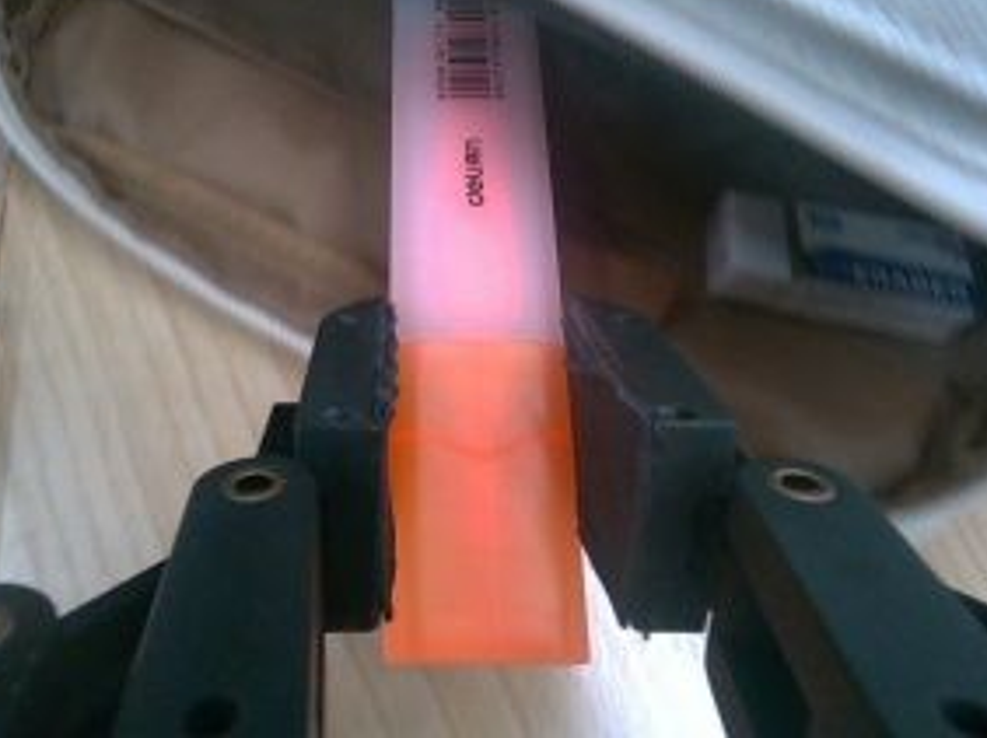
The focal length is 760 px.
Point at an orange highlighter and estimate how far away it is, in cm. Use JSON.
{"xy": [488, 589], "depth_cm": 7.4}
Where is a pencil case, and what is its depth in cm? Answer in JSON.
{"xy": [754, 75], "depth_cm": 8.3}
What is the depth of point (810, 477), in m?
0.068
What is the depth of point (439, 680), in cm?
12.4
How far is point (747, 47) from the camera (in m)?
0.082
